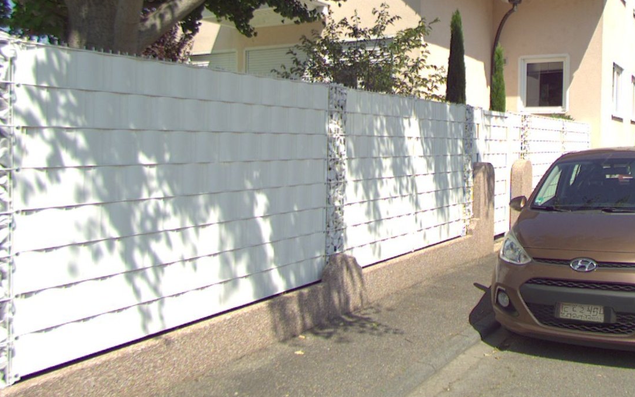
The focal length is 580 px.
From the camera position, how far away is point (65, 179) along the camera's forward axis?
329 centimetres

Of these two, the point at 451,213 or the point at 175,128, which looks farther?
the point at 451,213

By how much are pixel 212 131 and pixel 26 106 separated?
1.19m

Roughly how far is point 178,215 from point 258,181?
744 millimetres

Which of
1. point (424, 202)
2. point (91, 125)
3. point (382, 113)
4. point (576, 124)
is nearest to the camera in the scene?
point (91, 125)

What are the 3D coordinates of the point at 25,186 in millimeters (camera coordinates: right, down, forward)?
(-1442, -70, 3120)

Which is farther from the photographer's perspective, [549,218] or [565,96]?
[565,96]

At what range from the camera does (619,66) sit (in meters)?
14.8

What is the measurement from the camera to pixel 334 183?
5063mm

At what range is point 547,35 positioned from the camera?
44.4 feet

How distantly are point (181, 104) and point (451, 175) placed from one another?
4048 mm

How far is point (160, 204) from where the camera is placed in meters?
3.74

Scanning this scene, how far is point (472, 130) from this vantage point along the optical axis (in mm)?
7355

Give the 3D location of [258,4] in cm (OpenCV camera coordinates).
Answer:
(-68, -219, 677)

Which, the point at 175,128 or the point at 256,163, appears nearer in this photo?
the point at 175,128

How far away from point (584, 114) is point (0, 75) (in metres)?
13.0

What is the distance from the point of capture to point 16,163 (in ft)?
10.1

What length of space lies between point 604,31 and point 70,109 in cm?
1285

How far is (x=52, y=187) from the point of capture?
10.6ft

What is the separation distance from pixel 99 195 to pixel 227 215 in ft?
3.10

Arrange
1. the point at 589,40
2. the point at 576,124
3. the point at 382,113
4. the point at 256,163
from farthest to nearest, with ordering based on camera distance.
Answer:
the point at 589,40 > the point at 576,124 > the point at 382,113 > the point at 256,163

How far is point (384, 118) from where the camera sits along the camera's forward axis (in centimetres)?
567

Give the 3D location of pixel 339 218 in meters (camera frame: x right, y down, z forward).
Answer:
(0.21, 0.17, 5.18)
